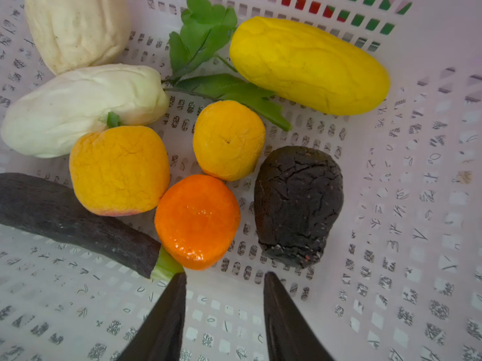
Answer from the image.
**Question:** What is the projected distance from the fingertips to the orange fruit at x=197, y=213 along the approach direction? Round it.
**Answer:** 5 centimeters

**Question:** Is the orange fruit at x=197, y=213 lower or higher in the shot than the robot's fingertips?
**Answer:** Higher

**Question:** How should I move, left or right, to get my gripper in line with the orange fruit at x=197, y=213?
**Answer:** Left

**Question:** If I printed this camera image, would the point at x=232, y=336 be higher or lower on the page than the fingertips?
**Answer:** Lower

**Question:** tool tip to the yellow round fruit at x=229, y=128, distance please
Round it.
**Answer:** 8 centimeters

